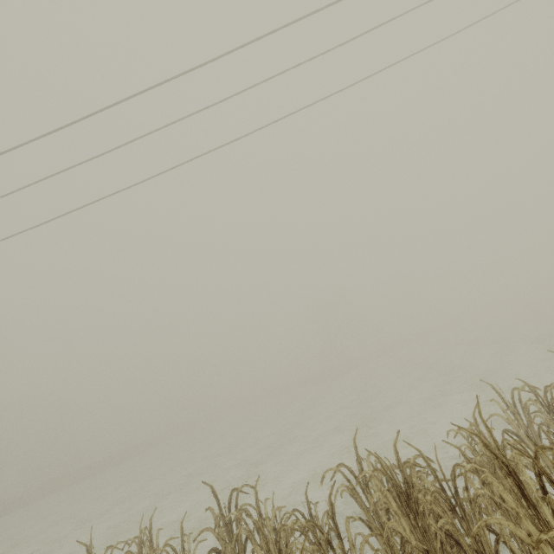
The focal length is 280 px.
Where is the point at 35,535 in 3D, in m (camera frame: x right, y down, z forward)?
(-15.90, 17.04, 18.27)

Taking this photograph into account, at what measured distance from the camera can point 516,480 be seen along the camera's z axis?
2113 millimetres

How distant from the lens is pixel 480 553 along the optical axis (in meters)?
2.94

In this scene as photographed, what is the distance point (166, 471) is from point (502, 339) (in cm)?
3018

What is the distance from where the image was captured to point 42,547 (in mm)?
14773

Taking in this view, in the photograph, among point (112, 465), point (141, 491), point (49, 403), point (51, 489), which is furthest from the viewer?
point (49, 403)

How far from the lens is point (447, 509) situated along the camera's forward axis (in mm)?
3146

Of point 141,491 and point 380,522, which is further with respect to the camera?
point 141,491

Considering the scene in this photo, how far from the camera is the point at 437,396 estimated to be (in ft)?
44.6

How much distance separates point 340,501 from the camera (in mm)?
7172

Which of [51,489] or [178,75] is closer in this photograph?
[178,75]

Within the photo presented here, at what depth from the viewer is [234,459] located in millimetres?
18047

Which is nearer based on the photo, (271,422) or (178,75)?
(178,75)

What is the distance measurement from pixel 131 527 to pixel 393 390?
54.9 ft

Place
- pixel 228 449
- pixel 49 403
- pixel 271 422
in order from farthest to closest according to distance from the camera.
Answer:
1. pixel 49 403
2. pixel 271 422
3. pixel 228 449

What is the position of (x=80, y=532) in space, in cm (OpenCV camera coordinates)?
(-1044, 1362, 1475)

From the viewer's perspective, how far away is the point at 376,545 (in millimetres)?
5043
